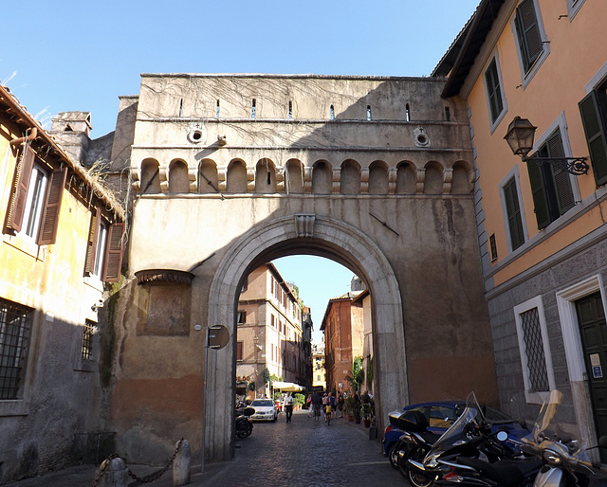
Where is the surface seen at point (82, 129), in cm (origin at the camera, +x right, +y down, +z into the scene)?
(-608, -315, 1299)

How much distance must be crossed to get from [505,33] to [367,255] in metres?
5.81

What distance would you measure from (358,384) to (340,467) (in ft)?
61.0

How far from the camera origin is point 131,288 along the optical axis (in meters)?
11.4

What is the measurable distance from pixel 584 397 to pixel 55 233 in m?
9.28

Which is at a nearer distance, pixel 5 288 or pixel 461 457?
pixel 461 457

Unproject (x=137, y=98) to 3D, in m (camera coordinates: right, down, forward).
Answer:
(-4.62, -4.07, 13.17)

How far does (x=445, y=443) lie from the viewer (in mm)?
4582

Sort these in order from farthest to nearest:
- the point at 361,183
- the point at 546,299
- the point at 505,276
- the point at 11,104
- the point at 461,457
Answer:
the point at 361,183, the point at 505,276, the point at 546,299, the point at 11,104, the point at 461,457

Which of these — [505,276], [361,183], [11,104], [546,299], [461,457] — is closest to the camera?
[461,457]

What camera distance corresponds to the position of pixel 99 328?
433 inches

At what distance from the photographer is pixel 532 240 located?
8.97 metres

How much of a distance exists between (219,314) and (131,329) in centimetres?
209

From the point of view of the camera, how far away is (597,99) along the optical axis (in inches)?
272

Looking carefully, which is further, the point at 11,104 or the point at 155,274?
the point at 155,274

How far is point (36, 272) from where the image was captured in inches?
325

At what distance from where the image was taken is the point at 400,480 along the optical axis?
307 inches

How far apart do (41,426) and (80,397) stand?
1.61 metres

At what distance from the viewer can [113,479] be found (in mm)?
6281

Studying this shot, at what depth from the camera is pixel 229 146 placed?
1220 centimetres

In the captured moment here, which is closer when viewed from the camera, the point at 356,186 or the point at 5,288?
the point at 5,288

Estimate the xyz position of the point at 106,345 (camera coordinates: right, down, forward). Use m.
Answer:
(-4.57, 2.37, 10.95)

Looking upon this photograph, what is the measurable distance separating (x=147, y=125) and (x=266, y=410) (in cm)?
1684
